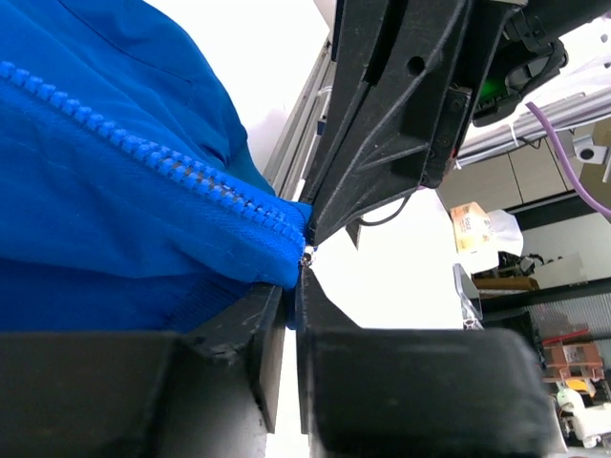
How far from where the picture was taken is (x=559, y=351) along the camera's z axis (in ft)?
14.059

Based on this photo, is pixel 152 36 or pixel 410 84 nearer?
pixel 410 84

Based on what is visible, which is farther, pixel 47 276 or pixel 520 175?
pixel 520 175

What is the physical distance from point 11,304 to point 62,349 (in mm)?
145

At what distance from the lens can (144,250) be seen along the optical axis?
134 millimetres

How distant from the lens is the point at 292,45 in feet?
1.542

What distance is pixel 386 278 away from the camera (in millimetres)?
493

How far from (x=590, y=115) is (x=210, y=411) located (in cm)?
80.3

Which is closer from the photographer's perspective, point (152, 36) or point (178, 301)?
point (178, 301)

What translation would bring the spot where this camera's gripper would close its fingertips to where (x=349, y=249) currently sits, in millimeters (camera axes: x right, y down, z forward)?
(57, 3, 280)

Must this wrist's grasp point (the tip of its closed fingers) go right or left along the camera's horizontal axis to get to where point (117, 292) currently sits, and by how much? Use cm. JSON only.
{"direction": "left", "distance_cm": 6.7}

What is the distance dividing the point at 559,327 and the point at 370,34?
5.136m

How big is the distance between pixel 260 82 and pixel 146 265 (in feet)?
0.957

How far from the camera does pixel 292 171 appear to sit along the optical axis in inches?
14.94

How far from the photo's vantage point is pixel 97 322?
14.6 cm

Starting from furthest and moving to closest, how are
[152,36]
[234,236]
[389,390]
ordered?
[152,36] → [234,236] → [389,390]

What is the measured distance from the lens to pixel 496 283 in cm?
421.5

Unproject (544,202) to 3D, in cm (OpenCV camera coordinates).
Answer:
(207.9, -25.9, 323.1)

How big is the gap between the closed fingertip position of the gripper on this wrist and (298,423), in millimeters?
175

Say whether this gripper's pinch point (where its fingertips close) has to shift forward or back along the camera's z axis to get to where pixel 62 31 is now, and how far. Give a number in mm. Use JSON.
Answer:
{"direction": "forward", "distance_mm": 65}

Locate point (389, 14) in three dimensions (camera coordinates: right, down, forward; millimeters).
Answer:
(33, -85, 146)

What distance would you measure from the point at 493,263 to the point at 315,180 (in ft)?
2.766

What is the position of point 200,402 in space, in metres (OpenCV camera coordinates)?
(-0.014, 0.023, 0.050)

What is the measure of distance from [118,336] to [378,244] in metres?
0.483

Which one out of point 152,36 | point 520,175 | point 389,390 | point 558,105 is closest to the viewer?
point 389,390

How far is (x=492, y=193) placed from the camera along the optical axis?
3.450 metres

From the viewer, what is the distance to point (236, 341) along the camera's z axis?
76 millimetres
